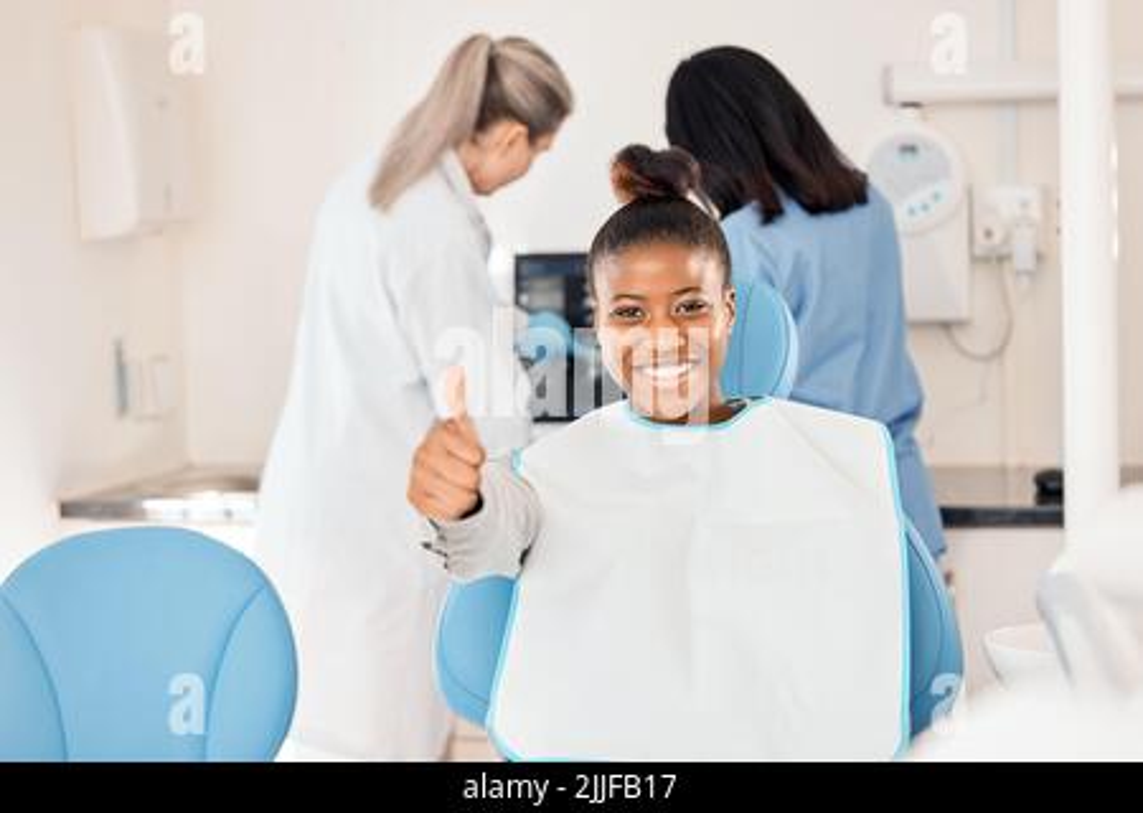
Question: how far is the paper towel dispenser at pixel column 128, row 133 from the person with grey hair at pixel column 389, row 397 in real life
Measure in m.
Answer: ~0.76 m

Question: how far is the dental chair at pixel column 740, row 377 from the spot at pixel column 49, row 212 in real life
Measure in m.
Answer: ~1.61 m

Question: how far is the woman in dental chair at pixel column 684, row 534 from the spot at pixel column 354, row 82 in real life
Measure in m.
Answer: ~1.57 m

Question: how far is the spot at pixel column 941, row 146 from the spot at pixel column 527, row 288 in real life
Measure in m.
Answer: ~0.74 m

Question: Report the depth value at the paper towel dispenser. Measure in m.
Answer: ~4.84 m

